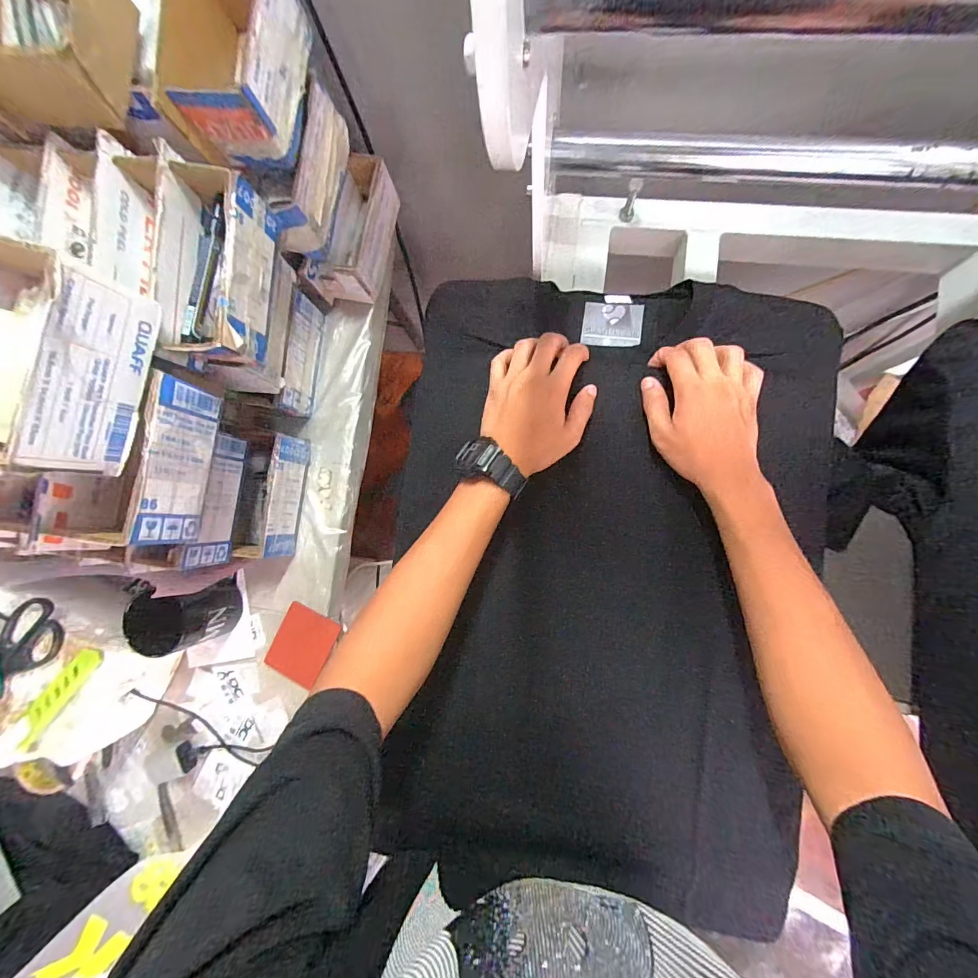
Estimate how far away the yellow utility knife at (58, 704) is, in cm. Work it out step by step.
Opposite edges: (97, 649), (19, 750)
Actual size parallel to the image plane ~ 14.2 cm
Size in pixels = sqrt((97 - 19)**2 + (750 - 649)**2) = 128 px
Focal length ~ 410 px
Depth = focal length * actual size / size in pixels = 410 * 14.2 / 128 = 45.5 cm
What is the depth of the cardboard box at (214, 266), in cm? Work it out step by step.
Opposite edges: (227, 169), (222, 363)
Actual size parallel to the image plane ~ 18.3 cm
Size in pixels = sqrt((227 - 222)**2 + (363 - 169)**2) = 194 px
Depth = focal length * actual size / size in pixels = 410 * 18.3 / 194 = 38.7 cm
